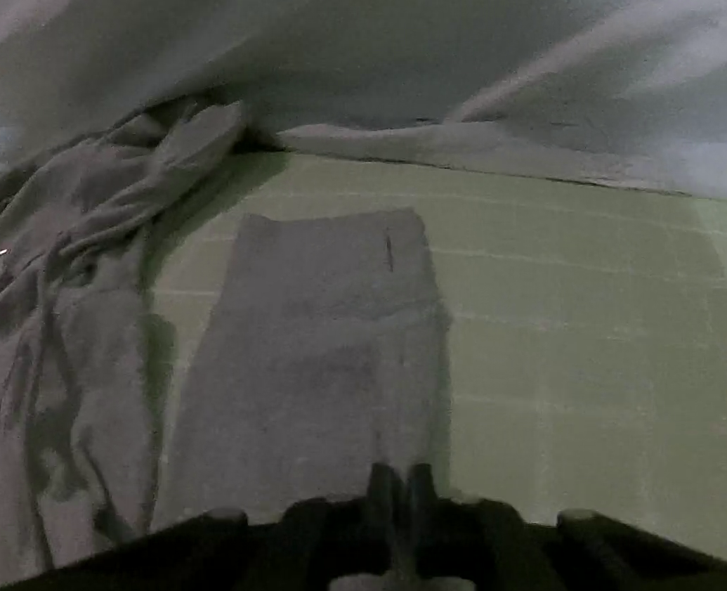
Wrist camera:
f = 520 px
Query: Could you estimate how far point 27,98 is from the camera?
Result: 36.6 centimetres
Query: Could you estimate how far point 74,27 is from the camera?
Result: 30.8 centimetres
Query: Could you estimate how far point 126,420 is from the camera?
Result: 18.3 centimetres
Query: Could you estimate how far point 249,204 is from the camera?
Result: 31.4 centimetres
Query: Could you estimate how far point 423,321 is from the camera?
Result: 22.1 centimetres
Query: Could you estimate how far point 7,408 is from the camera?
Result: 18.2 centimetres
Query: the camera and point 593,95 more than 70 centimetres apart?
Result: no
